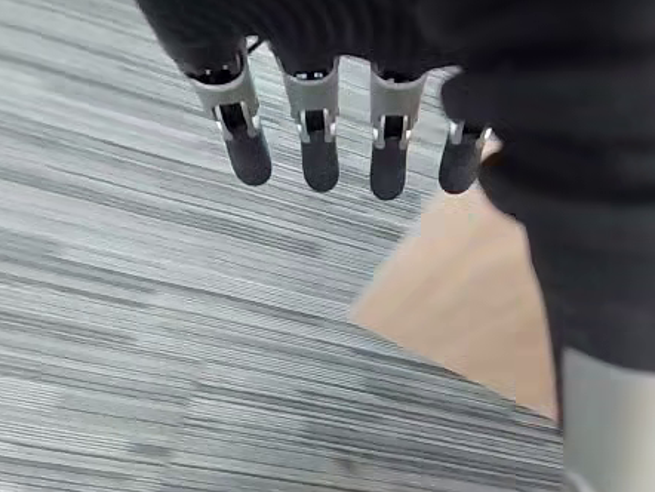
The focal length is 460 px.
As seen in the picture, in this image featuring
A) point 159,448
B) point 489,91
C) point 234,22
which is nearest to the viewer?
point 489,91

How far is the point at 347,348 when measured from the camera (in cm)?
57.4

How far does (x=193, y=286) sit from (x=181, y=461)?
0.659 ft

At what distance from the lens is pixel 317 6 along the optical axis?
7.7 centimetres

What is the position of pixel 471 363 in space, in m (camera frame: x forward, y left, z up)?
(0.561, -0.180, -0.148)

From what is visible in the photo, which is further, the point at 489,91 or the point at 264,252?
the point at 264,252

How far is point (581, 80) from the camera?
5.4 cm

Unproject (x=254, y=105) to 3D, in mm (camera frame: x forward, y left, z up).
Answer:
(141, 22, 41)

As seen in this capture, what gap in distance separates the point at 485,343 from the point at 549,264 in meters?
0.473

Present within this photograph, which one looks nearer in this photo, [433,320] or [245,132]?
[245,132]

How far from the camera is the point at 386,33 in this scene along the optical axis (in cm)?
8.1

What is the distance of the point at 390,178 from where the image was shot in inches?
8.18

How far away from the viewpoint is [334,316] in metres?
0.584

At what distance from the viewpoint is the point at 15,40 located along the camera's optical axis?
61.0cm

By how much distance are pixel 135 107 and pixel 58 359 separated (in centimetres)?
32.4

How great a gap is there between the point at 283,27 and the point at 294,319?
508mm

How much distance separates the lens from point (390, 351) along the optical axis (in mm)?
583

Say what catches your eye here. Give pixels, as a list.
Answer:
- grey striped carpet (74, 276)
